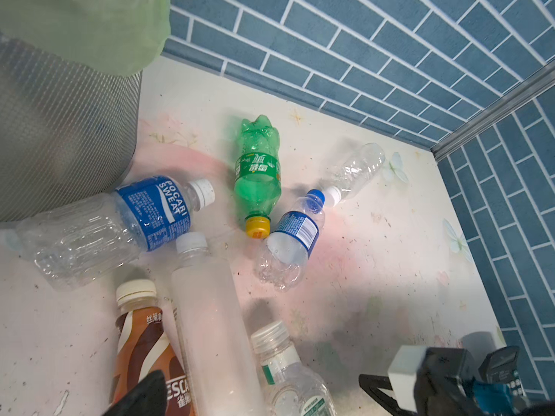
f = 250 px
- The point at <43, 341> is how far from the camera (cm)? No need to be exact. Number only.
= 22
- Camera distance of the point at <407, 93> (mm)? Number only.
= 580
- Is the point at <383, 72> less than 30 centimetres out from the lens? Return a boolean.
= False
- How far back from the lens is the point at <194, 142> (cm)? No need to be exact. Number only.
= 37
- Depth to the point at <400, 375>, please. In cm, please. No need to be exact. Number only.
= 22
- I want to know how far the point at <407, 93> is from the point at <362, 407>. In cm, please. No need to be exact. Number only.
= 58
